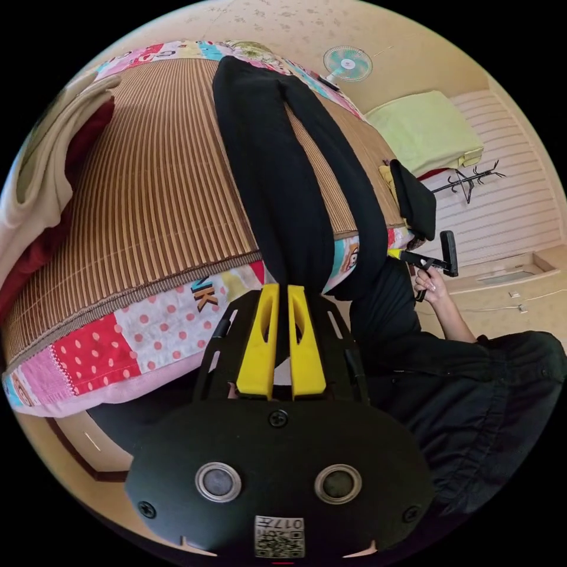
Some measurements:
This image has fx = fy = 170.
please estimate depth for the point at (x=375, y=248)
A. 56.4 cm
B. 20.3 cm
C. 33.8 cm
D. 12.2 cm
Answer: C
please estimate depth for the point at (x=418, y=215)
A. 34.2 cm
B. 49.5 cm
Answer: B
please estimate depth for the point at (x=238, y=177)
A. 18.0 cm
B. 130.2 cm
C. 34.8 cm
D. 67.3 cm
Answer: A
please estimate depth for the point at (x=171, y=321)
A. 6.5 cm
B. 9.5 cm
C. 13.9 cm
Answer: C
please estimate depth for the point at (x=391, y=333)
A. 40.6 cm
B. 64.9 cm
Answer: A
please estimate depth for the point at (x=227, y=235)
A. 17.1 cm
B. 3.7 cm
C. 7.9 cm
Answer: A
